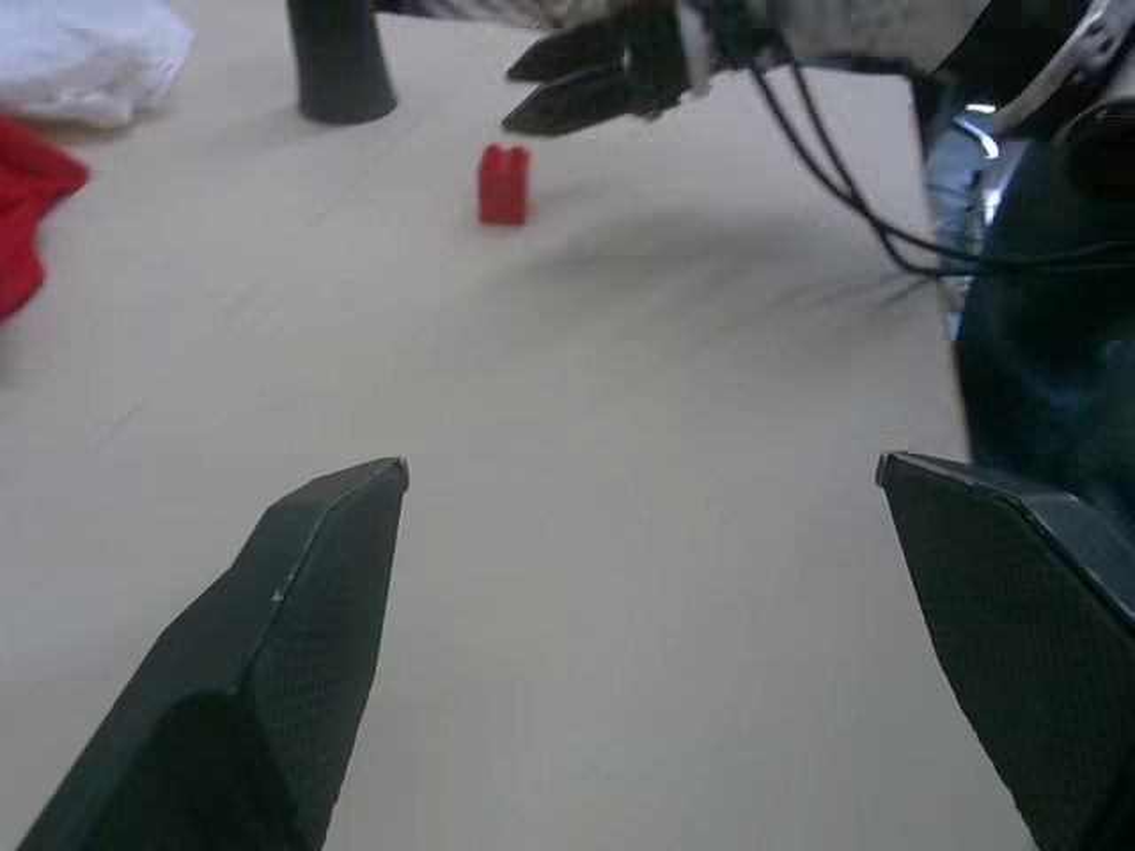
<question>Give me a length estimate for the red cube. Measure in centimeters. Roughly is fine.</question>
<answer>5 cm.</answer>
<question>i need the depth for the red cube
Measure in centimeters. Roughly is fine.</question>
<answer>42 cm.</answer>
<question>What's the minimum gripper opening that fits around the red cube? Measure in centimeters. Roughly is fine.</question>
<answer>3 cm.</answer>
